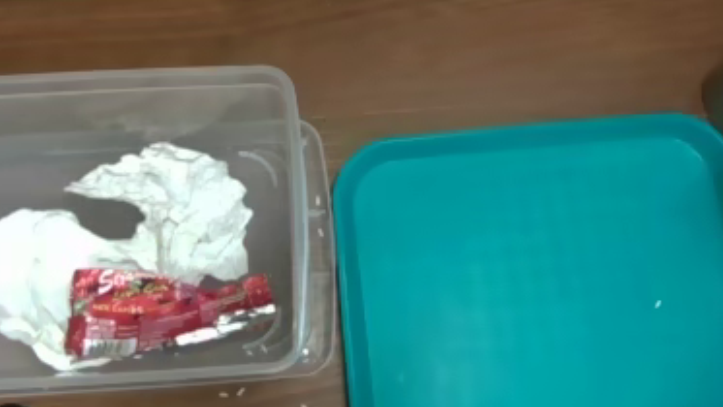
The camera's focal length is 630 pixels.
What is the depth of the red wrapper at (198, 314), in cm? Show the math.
Physical span ≈ 13.0 cm
Edges: (70, 314), (268, 314)
Span in pixels = 268 - 70 = 198 px
Depth = focal length · physical span / span in pixels = 630 · 13.0 / 198 = 41.4 cm
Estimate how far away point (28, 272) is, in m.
0.42
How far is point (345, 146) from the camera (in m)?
0.48
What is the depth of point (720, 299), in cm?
45.3
